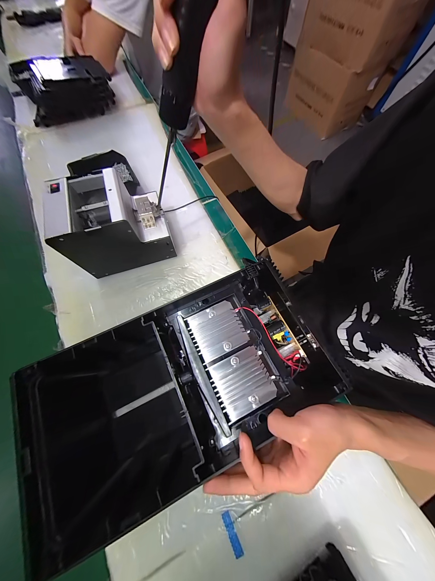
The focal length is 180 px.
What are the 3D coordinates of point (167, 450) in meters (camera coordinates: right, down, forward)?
(-0.078, 0.249, 0.287)

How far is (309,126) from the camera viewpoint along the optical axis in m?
1.598

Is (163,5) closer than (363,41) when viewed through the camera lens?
Yes

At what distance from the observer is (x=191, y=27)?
15.5cm

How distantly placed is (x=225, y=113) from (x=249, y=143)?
52 millimetres

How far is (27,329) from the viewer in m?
0.584

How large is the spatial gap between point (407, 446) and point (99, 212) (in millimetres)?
538

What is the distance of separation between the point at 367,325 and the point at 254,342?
0.170 m

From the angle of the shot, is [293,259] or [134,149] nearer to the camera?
[134,149]

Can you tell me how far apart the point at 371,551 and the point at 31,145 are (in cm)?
117.8

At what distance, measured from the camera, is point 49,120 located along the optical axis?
57.1cm

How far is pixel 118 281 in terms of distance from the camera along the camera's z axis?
0.403 m

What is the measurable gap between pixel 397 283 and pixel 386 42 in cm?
195.6

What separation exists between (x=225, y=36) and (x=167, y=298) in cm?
34.8

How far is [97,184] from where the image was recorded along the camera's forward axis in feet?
1.118

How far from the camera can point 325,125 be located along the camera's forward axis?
1576 millimetres

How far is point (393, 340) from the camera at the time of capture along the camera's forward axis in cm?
22.8

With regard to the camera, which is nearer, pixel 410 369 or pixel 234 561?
pixel 410 369

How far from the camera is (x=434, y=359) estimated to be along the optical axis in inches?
7.25

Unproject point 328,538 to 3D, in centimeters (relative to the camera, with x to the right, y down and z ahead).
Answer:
(15.9, 35.5, 26.4)

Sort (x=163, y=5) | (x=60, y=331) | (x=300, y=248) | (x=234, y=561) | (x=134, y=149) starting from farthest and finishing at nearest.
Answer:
(x=300, y=248) → (x=134, y=149) → (x=60, y=331) → (x=234, y=561) → (x=163, y=5)

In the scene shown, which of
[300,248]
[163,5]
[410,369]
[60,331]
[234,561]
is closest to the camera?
[163,5]

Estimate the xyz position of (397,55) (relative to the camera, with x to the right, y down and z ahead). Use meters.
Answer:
(1.255, -1.629, 1.280)
